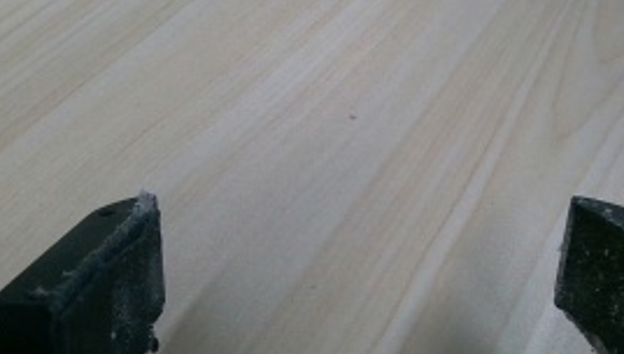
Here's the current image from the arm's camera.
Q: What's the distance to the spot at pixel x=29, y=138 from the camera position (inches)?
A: ~5.4 in
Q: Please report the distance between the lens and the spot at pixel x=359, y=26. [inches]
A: ~6.6 in
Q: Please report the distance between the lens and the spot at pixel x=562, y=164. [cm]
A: ~14.5 cm
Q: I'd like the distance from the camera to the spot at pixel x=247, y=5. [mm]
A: ~169 mm
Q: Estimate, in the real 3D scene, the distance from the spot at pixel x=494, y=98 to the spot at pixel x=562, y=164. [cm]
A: ~2.8 cm
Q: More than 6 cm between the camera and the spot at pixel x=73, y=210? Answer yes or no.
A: Yes
